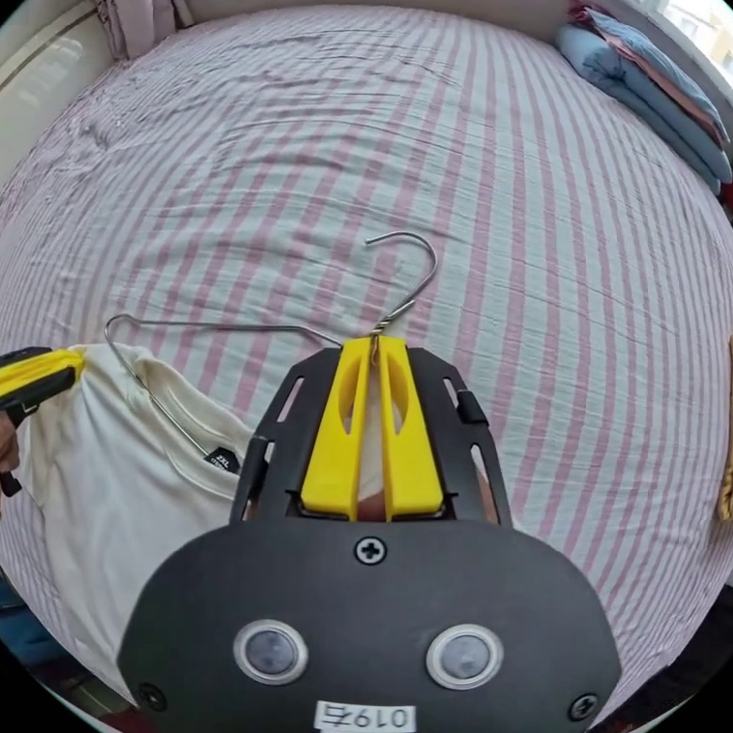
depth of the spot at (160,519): 15.6 centimeters
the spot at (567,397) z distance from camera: 16.8 centimeters
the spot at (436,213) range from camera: 19.0 centimeters
